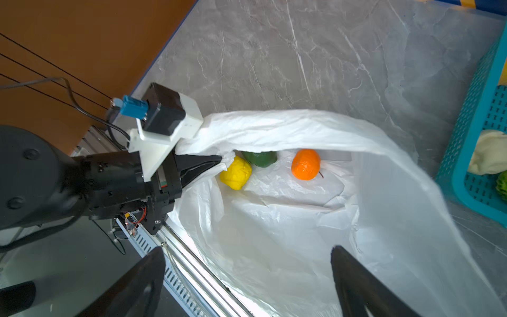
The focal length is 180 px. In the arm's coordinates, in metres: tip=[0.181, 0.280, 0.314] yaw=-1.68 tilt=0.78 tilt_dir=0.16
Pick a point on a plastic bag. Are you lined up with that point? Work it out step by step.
Plastic bag: pixel (274, 219)
Going straight down, the gripper lands at: (284, 223)
Error right in the image ≈ -0.022 m
Error up in the image ≈ 0.007 m
Image right, in the arm's axes = (cos(yaw), sin(yaw)) = (cos(-1.68), sin(-1.68)) = (-0.109, -0.994)
Image up, in the arm's axes = (-sin(yaw), cos(yaw)) = (0.994, -0.109)
Move = error right × image right + error up × image up = -0.022 × (-0.109, -0.994) + 0.007 × (0.994, -0.109) = (0.009, 0.021) m
Target = tip + move = (0.181, 0.280) + (0.009, 0.021) = (0.190, 0.301) m
Length of the move = √(0.009² + 0.021²) = 0.023 m
Lined up (within 0.02 m)? 0.023 ≥ 0.02, so no
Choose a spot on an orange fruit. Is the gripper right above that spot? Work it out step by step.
Orange fruit: pixel (305, 164)
Going straight down, the gripper lands at: (284, 223)
Error right in the image ≈ 0.048 m
Error up in the image ≈ 0.108 m
Image right, in the arm's axes = (cos(yaw), sin(yaw)) = (cos(-1.68), sin(-1.68)) = (-0.109, -0.994)
Image up, in the arm's axes = (-sin(yaw), cos(yaw)) = (0.994, -0.109)
Move = error right × image right + error up × image up = 0.048 × (-0.109, -0.994) + 0.108 × (0.994, -0.109) = (0.102, -0.059) m
Target = tip + move = (0.181, 0.280) + (0.102, -0.059) = (0.283, 0.221) m
Length of the move = √(0.102² + (-0.059)²) = 0.118 m
Lined up (within 0.02 m)? 0.118 ≥ 0.02, so no
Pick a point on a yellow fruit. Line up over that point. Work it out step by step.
Yellow fruit: pixel (235, 172)
Going straight down, the gripper lands at: (284, 223)
Error right in the image ≈ -0.095 m
Error up in the image ≈ 0.095 m
Image right, in the arm's axes = (cos(yaw), sin(yaw)) = (cos(-1.68), sin(-1.68)) = (-0.109, -0.994)
Image up, in the arm's axes = (-sin(yaw), cos(yaw)) = (0.994, -0.109)
Move = error right × image right + error up × image up = -0.095 × (-0.109, -0.994) + 0.095 × (0.994, -0.109) = (0.105, 0.084) m
Target = tip + move = (0.181, 0.280) + (0.105, 0.084) = (0.286, 0.364) m
Length of the move = √(0.105² + 0.084²) = 0.134 m
Lined up before moving (within 0.02 m)? 0.134 ≥ 0.02, so no
